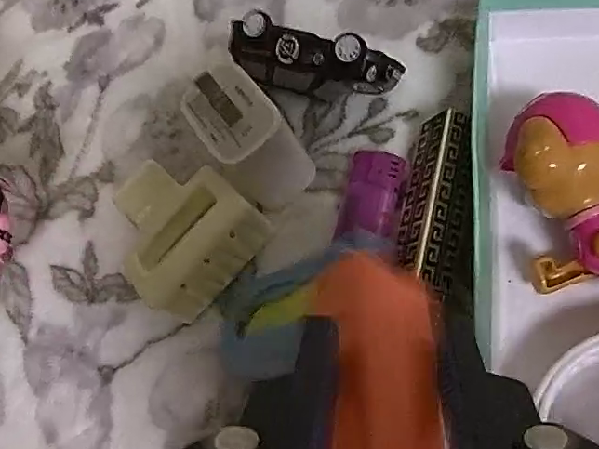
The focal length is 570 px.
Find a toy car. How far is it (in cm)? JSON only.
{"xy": [314, 55], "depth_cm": 21.3}
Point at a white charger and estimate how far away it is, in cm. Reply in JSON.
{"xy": [245, 138], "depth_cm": 18.8}
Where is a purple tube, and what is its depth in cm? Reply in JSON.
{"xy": [375, 190], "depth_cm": 20.5}
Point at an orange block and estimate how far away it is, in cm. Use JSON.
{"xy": [389, 385], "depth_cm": 10.7}
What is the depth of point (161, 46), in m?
0.272
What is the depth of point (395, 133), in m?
0.224
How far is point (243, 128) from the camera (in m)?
0.190
